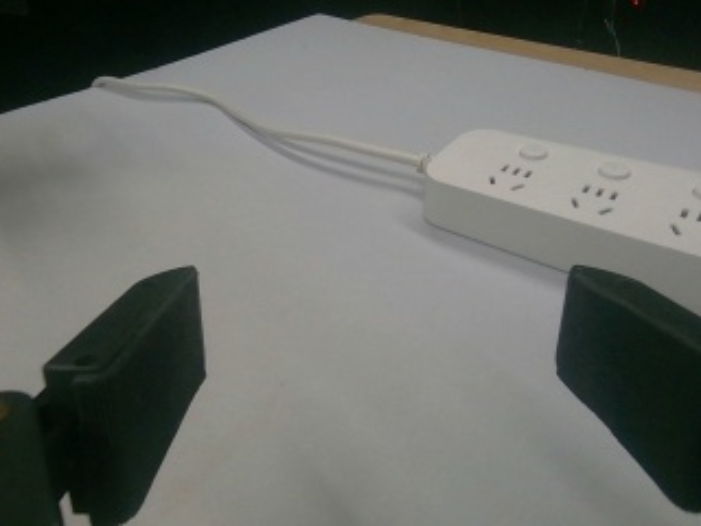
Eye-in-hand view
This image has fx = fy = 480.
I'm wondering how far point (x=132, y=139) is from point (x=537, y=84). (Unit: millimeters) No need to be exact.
~353 mm
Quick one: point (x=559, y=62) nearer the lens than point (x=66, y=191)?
no
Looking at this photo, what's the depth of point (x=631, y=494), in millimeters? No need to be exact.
Depth: 157 mm.
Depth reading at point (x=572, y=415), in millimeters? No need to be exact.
About 180 mm from the camera.
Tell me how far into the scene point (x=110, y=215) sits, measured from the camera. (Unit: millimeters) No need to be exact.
Roughly 314 mm from the viewpoint.
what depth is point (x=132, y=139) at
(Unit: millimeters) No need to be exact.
Approximately 405 mm.
